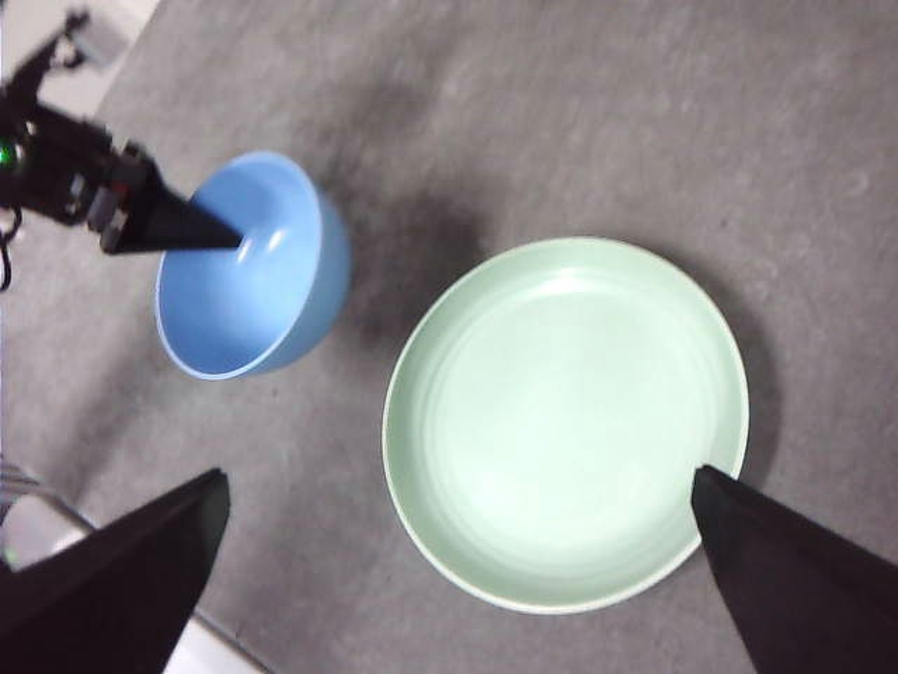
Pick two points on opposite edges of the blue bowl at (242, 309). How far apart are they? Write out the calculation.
Physical span ≈ 12.9 cm
Edges: (203, 378), (306, 176)
Span in the image = sqrt((306 - 203)^2 + (378 - 176)^2) = 227 px
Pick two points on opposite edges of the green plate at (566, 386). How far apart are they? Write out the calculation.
Physical span ≈ 19.7 cm
Edges: (469, 592), (657, 256)
Span in the image = sqrt((657 - 469)^2 + (592 - 256)^2) = 385 px
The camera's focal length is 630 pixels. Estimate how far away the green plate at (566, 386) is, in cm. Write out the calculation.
Depth = focal length * physical span / span in the image = 630 * 19.7 / 385 = 32.2 cm
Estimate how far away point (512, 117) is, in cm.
44.5
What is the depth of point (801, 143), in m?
0.342
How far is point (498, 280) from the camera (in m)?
0.380
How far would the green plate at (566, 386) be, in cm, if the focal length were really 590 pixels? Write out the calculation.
Depth = focal length * physical span / span in the image = 590 * 19.7 / 385 = 30.2 cm
